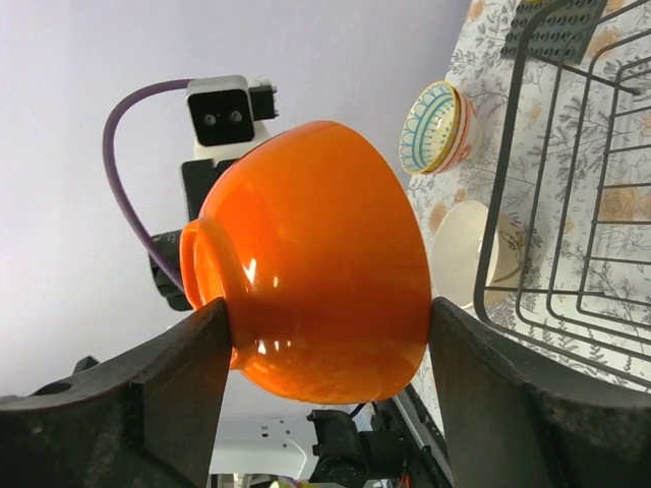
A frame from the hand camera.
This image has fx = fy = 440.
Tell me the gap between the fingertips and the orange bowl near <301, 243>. About 3.1 cm.
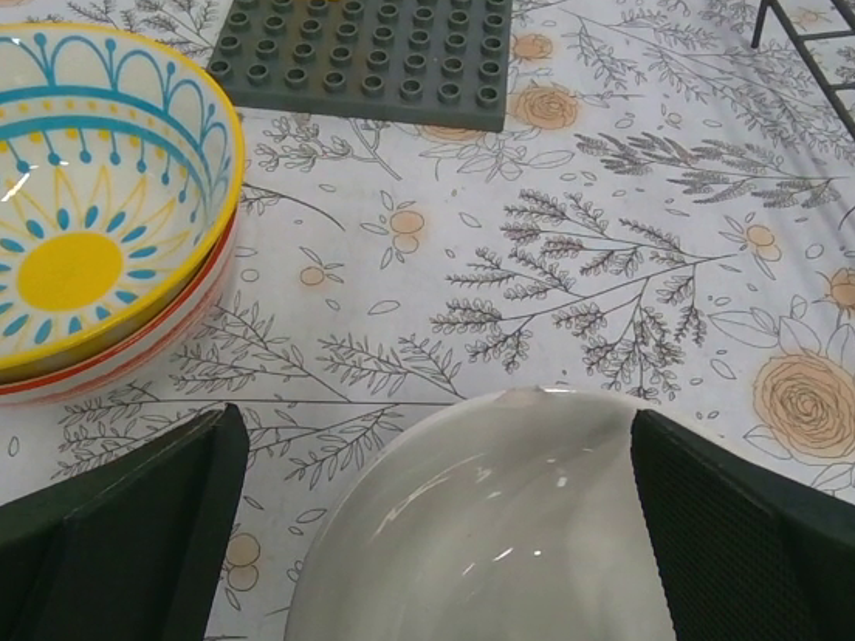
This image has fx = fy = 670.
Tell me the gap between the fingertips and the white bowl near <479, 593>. About 6.1 cm.
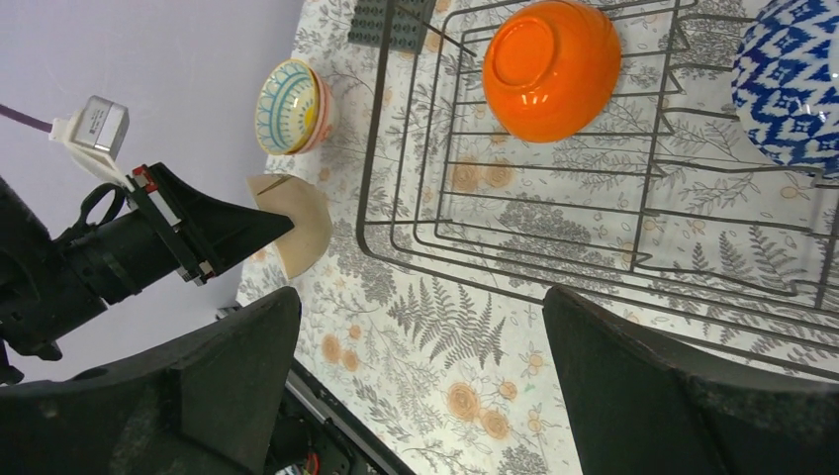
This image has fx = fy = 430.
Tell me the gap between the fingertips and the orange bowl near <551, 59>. About 24.2 cm.
